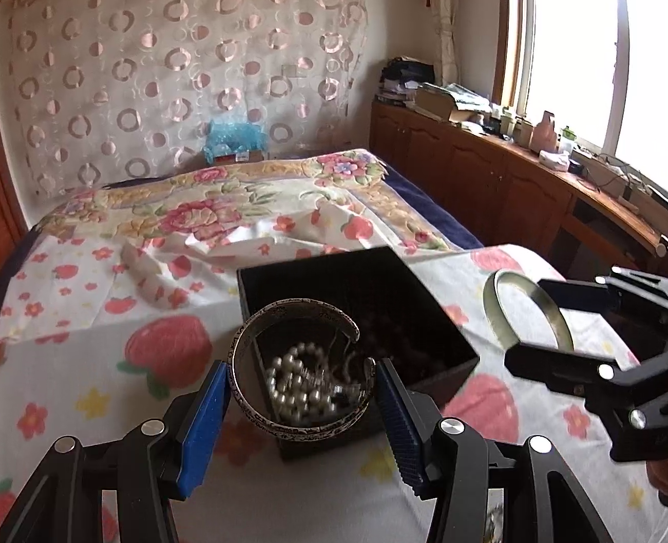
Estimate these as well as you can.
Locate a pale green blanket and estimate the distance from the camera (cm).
I can't spot any pale green blanket.
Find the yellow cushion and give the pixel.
I don't see any yellow cushion in this image.
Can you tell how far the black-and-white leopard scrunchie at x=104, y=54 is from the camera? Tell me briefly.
I'd need a view that shows the black-and-white leopard scrunchie, and this one doesn't.
